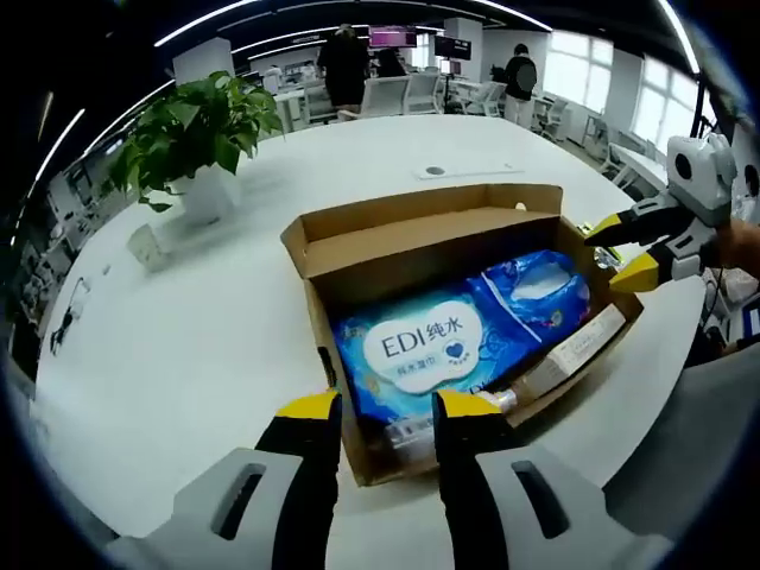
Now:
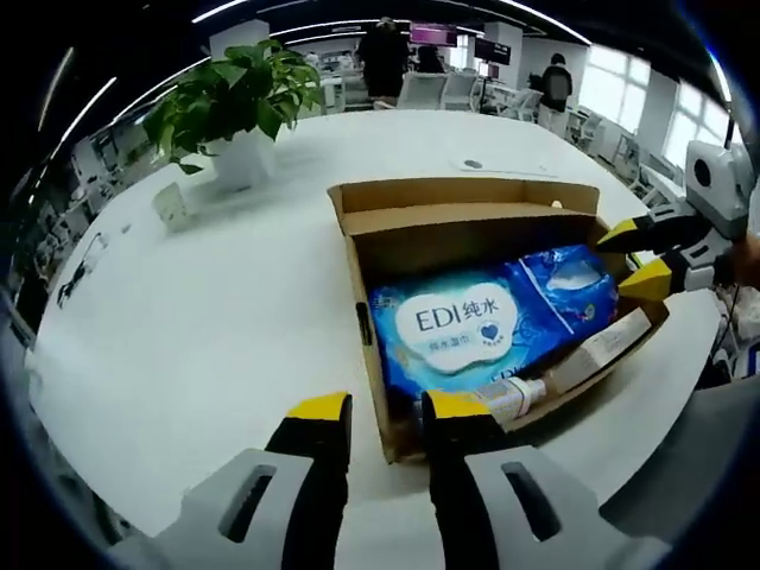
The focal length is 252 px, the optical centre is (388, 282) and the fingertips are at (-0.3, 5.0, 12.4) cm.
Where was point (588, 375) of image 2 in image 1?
[558, 382]
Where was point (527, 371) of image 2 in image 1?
[496, 383]
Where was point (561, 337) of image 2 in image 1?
[528, 347]
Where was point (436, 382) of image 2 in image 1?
[409, 403]
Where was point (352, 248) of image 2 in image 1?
[310, 290]
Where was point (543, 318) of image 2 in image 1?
[509, 330]
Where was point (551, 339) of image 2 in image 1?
[518, 350]
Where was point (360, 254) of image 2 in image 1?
[321, 292]
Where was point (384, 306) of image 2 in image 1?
[351, 337]
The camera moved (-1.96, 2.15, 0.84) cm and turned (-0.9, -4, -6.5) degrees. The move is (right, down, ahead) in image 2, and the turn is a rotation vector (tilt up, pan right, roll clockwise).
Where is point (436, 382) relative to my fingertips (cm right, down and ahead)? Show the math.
Match in image 1: (409, 403)
Lens distortion: too large to triangulate
Depth by eye ≈ 18.1 cm
Right of the camera ≈ 3.7 cm
Down from the camera ≈ 7.8 cm
From the fingertips = (right, down, depth) − fingertips = (3.7, 7.8, 18.1) − (-0.3, 5.0, 12.4) = (4.0, 2.8, 5.7) cm
Between the fingers? no
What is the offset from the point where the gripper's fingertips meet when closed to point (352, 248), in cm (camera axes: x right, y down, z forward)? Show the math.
Match in image 1: (310, 290)
Lens distortion: small
Corrected for the turn = (310, 290) rotated by (0.9, 4, 6.5) degrees = (329, 278)
Parallax in y = 278 − 248 = 30 px
Pixels from centre = 278 − 282 = -4 px
Depth = (focal length × move down − pixels from centre × move ahead) / parallax = (252 × 2.15 − (-4) × 0.84) / 30 = (541.8 − (-3.36)) / 30 = 545.16 / 30 = 18.2 cm
Right of the camera = (x − centre x) × depth / focal length = (352 − 388) × 18.2 / 252 = -2.6 cm
Down from the camera = (y − centre y) × depth / focal length = (248 − 282) × 18.2 / 252 = -2.5 cm
From the fingertips = (right, down, depth) − fingertips = (-2.6, -2.5, 18.2) − (-0.3, 5.0, 12.4) = (-2.3, -7.5, 5.8) cm
Between the fingers? no
